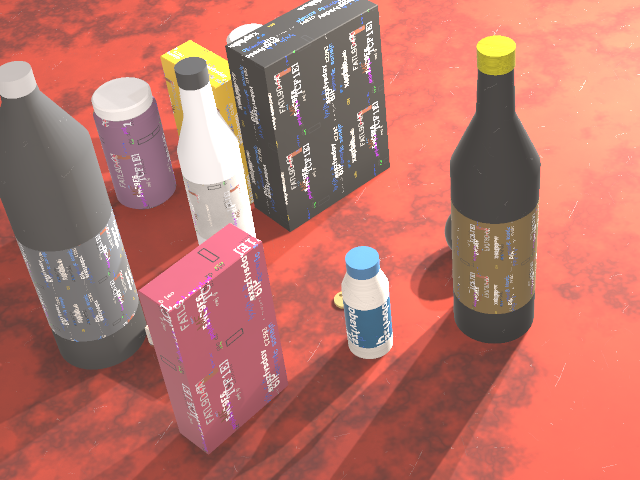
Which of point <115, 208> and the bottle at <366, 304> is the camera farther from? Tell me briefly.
I'd go with point <115, 208>.
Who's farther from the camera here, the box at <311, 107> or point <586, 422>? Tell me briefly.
Farther: the box at <311, 107>
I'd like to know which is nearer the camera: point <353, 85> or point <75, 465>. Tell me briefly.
Point <75, 465> sits closer.
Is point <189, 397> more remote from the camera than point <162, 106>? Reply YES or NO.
NO
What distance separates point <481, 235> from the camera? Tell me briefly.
The depth is 0.935 meters.
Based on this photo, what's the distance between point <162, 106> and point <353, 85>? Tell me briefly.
About 0.335 meters.
